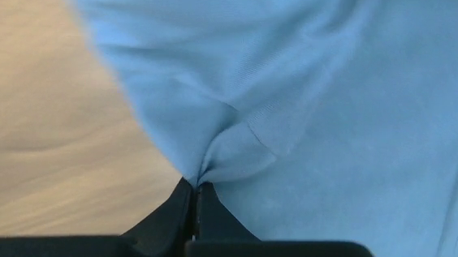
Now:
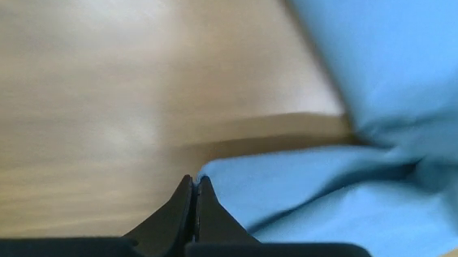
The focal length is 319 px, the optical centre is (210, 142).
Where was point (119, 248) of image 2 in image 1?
on the gripper
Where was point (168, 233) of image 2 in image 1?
on the gripper
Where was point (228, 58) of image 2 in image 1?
out of view
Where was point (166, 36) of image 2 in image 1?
out of view
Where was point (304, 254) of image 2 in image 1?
on the gripper
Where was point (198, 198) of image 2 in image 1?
on the gripper
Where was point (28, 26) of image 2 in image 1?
out of view
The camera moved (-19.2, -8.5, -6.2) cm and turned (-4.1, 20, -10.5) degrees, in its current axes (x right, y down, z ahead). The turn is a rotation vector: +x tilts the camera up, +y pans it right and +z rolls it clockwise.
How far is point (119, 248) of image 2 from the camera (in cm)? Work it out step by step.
Match in image 1: it moves with the camera, so can't triangulate
Depth by eye: about 3.7 cm
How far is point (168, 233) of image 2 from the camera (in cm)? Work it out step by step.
Match in image 1: it moves with the camera, so can't triangulate
Depth by eye: about 8.1 cm
